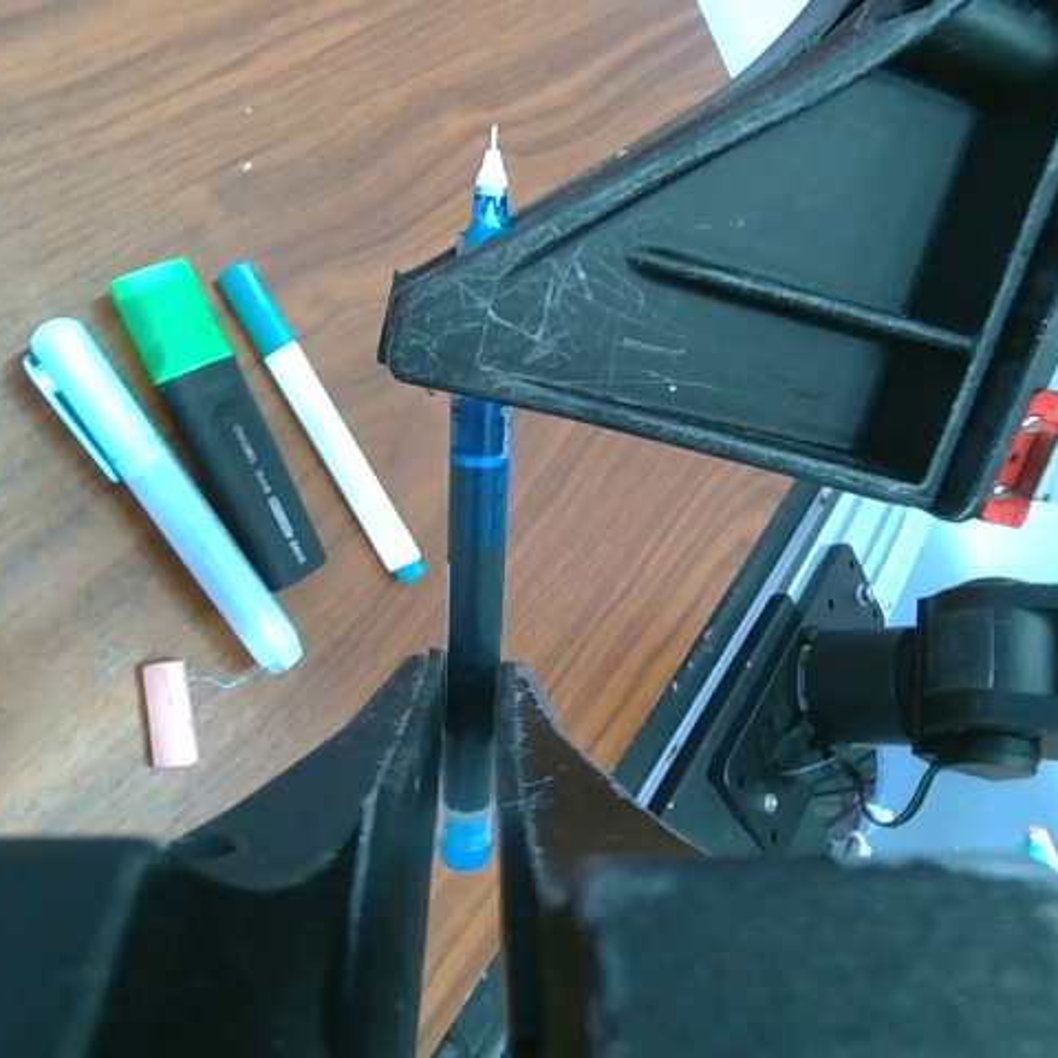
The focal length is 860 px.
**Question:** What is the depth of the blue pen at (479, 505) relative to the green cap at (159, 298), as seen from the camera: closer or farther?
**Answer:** Closer.

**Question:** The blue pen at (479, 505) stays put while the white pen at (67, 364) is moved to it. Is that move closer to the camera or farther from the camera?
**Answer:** Closer.

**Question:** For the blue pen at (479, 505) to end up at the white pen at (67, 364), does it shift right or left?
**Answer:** Left.

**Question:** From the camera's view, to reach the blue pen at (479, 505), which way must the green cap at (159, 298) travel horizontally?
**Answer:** Right.

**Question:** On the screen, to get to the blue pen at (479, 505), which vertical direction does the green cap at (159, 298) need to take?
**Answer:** Down.

